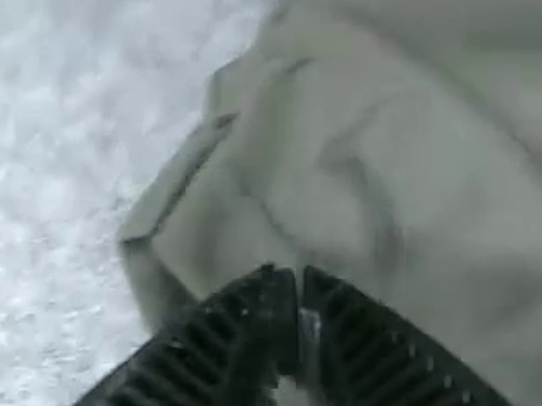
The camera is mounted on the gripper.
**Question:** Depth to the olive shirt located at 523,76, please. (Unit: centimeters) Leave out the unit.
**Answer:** 13

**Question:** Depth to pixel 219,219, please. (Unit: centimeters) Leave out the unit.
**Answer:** 15

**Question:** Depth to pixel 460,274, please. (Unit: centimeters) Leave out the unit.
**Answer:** 15

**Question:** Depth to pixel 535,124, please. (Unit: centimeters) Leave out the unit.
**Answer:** 14

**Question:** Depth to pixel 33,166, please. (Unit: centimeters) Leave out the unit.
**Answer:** 15

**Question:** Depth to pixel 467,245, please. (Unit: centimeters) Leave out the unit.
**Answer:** 14

